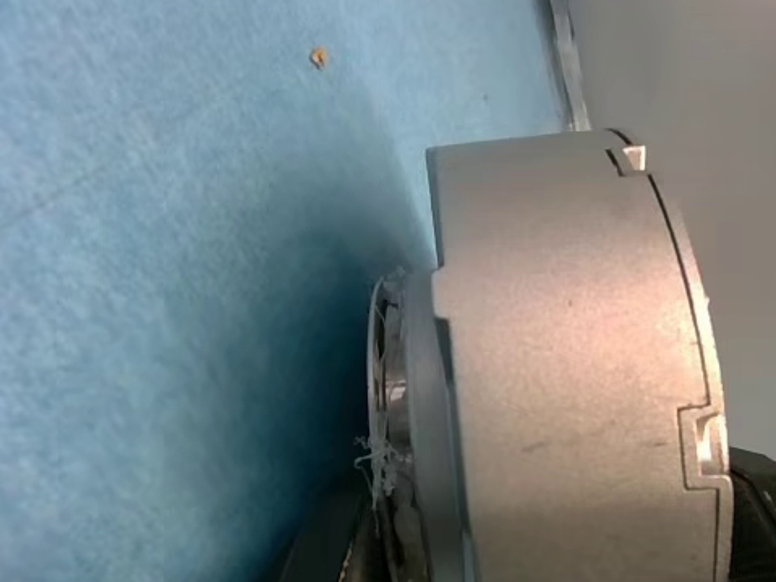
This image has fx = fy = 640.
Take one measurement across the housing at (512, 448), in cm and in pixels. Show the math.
True span ≈ 4.3 cm
Edge pixels: (372, 462), (725, 427)
Span in pixels = √((725 - 372)² + (462 - 427)²) = 355 px
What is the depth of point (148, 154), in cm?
7.9
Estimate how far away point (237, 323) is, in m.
0.089
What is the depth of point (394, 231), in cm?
14.5
